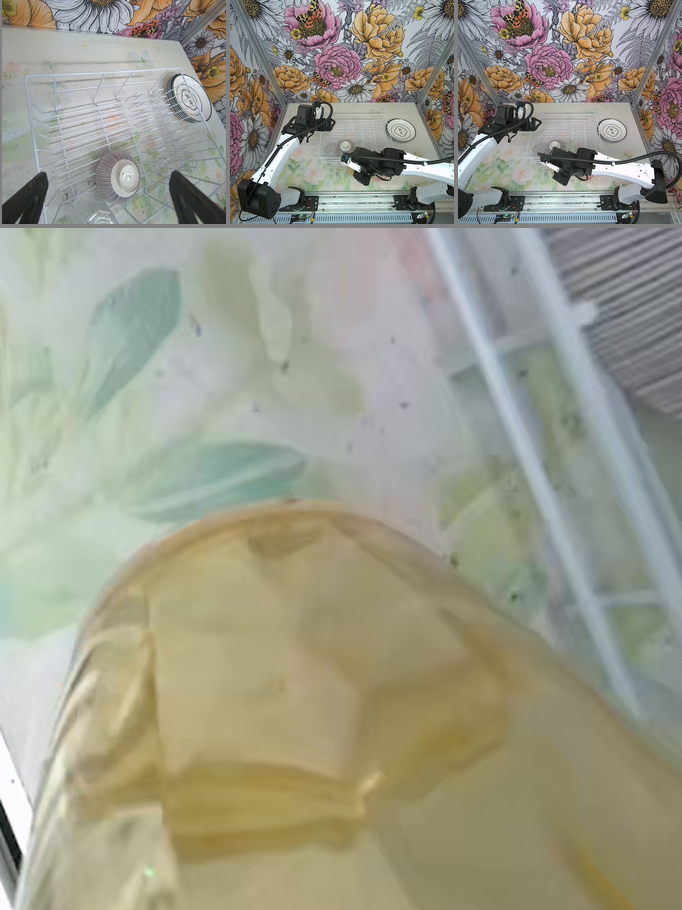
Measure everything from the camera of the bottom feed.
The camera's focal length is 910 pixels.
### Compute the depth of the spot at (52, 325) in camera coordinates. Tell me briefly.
The distance from the camera to the spot at (52, 325) is 26.5 centimetres.

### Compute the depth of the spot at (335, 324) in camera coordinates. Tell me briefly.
The distance from the camera to the spot at (335, 324) is 28.7 centimetres.

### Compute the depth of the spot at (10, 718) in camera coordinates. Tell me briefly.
The distance from the camera to the spot at (10, 718) is 26.9 centimetres.

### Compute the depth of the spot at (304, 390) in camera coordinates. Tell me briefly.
The distance from the camera to the spot at (304, 390) is 28.6 centimetres.

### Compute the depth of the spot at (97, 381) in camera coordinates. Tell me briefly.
The distance from the camera to the spot at (97, 381) is 27.0 centimetres.

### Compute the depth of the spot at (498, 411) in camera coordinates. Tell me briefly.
The distance from the camera to the spot at (498, 411) is 30.1 centimetres.

